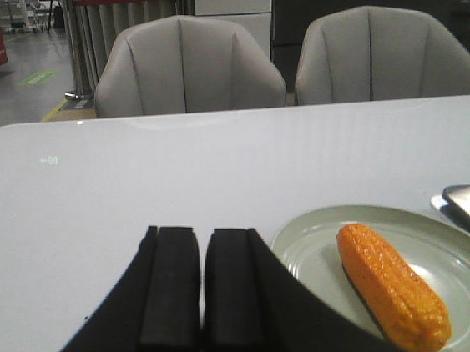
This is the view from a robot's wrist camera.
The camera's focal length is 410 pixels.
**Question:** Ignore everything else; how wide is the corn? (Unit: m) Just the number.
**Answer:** 0.044

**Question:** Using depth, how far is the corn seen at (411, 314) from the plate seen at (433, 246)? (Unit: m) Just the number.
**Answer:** 0.140

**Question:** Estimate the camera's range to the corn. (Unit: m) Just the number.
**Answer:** 0.285

